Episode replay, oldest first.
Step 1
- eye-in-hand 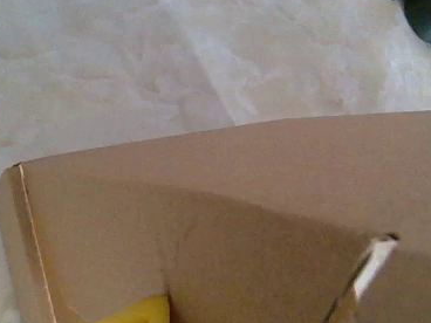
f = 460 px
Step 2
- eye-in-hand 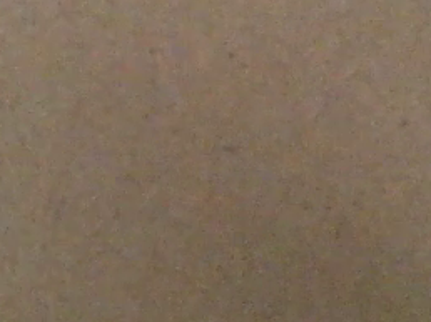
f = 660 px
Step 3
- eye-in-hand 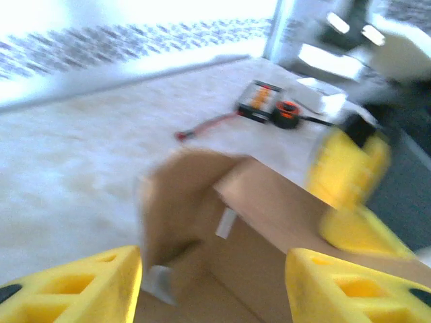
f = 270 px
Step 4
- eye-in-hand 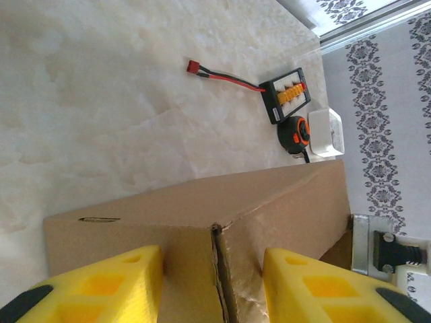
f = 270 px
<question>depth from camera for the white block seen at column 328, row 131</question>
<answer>19.7 in</answer>
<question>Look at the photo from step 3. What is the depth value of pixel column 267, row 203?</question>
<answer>6.7 in</answer>
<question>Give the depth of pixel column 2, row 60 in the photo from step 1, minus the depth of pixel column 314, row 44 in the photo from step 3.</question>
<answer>3.2 in</answer>
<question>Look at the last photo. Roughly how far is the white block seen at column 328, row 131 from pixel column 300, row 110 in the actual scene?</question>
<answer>2.6 in</answer>
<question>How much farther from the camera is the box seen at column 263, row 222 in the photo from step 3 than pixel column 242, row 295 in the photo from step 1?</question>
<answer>3.5 in</answer>
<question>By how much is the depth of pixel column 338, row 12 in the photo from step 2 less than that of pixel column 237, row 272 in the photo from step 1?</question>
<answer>1.0 in</answer>
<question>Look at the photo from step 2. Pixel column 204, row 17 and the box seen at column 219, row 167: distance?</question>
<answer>0.4 in</answer>
